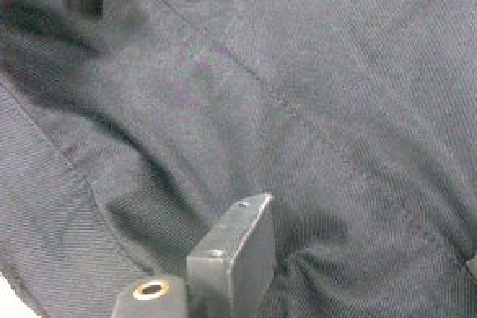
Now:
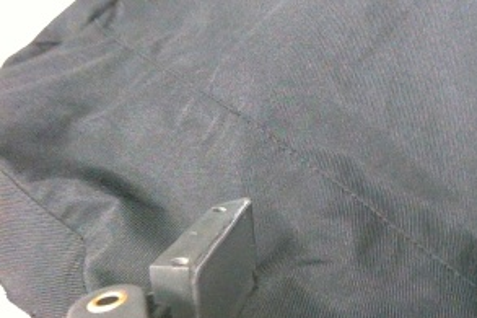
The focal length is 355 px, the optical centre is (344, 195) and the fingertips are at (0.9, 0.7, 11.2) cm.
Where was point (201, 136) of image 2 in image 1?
[209, 90]
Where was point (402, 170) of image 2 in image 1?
[421, 154]
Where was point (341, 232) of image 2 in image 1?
[351, 217]
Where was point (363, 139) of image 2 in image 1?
[384, 116]
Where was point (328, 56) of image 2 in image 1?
[356, 21]
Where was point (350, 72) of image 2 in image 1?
[378, 42]
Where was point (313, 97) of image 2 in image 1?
[335, 63]
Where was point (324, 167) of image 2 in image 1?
[339, 143]
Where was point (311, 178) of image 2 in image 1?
[324, 154]
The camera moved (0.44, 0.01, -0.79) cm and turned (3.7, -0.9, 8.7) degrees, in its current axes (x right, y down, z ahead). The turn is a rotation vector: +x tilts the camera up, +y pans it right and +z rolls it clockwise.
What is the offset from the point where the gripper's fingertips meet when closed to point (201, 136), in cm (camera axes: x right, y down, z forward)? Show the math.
Match in image 1: (209, 90)
Lens distortion: small
With the camera's turn undone = (209, 90) rotated by (-3.7, 0.9, -8.7) degrees = (205, 136)
Disparity in x = 205 − 201 = 4 px, too small to triangulate
Depth ≈ 15.5 cm
Right of the camera = (x − centre x) × depth ÷ focal length = (201 − 344) × 15.5 ÷ 355 = -6.2 cm
Down from the camera = (y − centre y) × depth ÷ focal length = (136 − 195) × 15.5 ÷ 355 = -2.6 cm
From the fingertips = (right, down, depth) − fingertips = (-6.2, -2.6, 15.5) − (0.9, 0.7, 11.2) = (-7.1, -3.3, 4.3) cm
If I closed now, would that point be between the fingertips? no
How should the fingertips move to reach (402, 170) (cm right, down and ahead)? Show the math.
Match in image 1: (421, 154)
Lens distortion: small
With the camera's turn undone = (421, 154) rotated by (-3.7, 0.9, -8.7) degrees = (421, 165)
Disparity in x = 421 − 402 = 19 px
Pixels from centre = 421 − 344 = 77 px
Depth = (focal length × move right − pixels from centre × move ahead) ÷ disparity = (355 × 0.44 − 77 × (-0.79)) ÷ 19 = (156.2 − (-60.83)) ÷ 19 = 217.03 ÷ 19 = 11.4 cm
Right of the camera = (x − centre x) × depth ÷ focal length = (402 − 344) × 11.4 ÷ 355 = 1.9 cm
Down from the camera = (y − centre y) × depth ÷ focal length = (170 − 195) × 11.4 ÷ 355 = -0.8 cm
From the fingertips = (right, down, depth) − fingertips = (1.9, -0.8, 11.4) − (0.9, 0.7, 11.2) = (1.0, -1.5, 0.2) cm
If I closed now, would that point be between the fingertips? maybe
